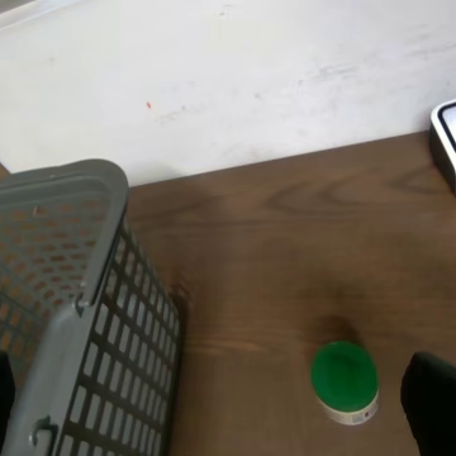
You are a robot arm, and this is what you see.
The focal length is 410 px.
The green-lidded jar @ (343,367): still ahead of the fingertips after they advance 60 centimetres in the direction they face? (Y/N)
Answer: N
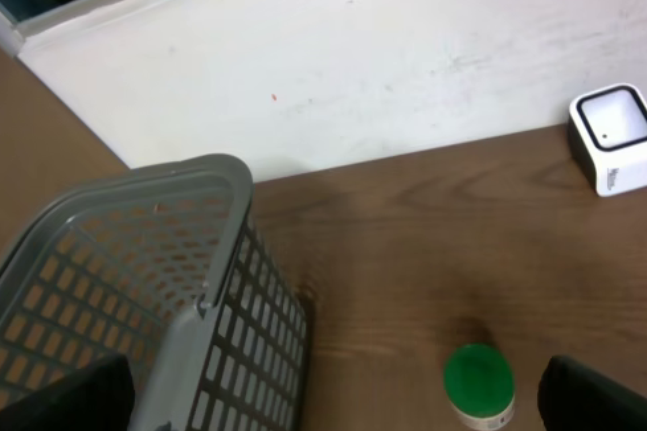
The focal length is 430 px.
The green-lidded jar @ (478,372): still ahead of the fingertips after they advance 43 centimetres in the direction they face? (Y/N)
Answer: N
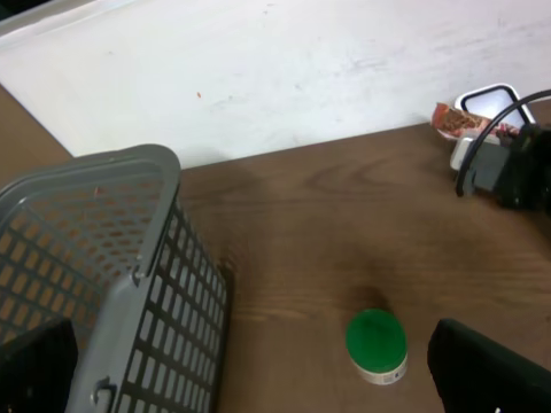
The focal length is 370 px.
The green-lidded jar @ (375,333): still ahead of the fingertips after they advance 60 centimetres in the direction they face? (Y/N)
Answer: N
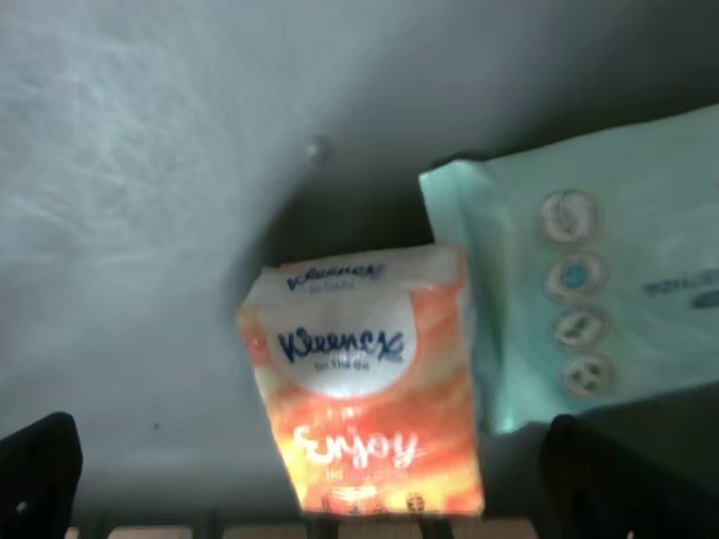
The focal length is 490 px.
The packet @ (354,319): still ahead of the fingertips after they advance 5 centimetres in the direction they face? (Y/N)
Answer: N
